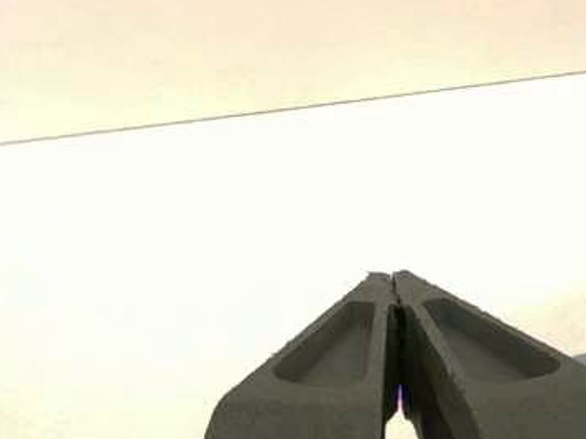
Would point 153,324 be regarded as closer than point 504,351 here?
No

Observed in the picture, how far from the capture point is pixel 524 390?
0.277ft

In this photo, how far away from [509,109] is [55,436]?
44.1cm

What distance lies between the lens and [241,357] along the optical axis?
0.47 meters

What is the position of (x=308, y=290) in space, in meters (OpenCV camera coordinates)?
(0.012, 0.049, 0.504)

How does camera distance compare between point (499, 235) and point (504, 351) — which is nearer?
point (504, 351)

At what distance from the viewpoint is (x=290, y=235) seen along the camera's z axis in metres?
0.54

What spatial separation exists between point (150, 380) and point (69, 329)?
0.242 ft

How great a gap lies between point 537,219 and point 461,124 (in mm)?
121

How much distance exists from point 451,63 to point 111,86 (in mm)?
295

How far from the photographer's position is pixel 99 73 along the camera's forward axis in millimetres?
589

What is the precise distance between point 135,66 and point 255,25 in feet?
0.34

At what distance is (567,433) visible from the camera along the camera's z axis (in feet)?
0.25

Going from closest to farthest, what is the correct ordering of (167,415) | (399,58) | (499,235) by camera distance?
(167,415), (499,235), (399,58)

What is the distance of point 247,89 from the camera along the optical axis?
0.62 m

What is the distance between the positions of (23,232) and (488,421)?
53.2 centimetres

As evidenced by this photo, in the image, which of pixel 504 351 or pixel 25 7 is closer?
pixel 504 351

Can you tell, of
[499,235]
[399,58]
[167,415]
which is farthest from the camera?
[399,58]

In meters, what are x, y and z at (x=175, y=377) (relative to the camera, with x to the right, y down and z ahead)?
(-0.074, 0.100, 0.468)

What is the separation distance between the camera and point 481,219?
53.6 cm

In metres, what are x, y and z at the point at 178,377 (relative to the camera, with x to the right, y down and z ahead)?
(-0.072, 0.100, 0.468)

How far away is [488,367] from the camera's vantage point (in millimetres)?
94

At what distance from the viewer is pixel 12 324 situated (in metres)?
0.51
